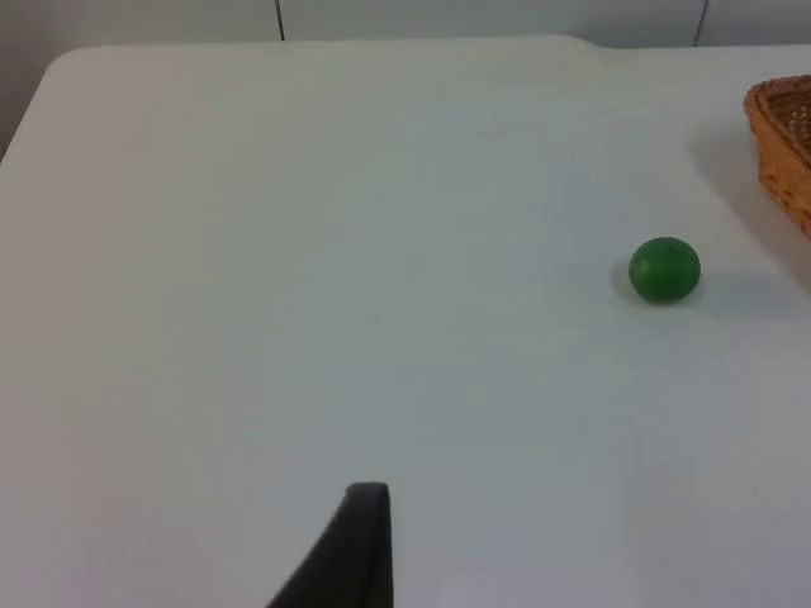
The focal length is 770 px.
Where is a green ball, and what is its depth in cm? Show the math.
Location: (664, 271)
Opposite edges: (664, 237), (664, 304)
Apparent size = 304 − 237 = 67 px
True size ≈ 4.4 cm
Distance = focal length × true size ÷ apparent size = 770 × 4.4 ÷ 67 = 50.6 cm
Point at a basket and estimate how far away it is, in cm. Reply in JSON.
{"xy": [783, 138], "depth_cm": 53.1}
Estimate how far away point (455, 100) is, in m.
0.667
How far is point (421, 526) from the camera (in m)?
0.407
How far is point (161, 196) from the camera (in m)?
0.580
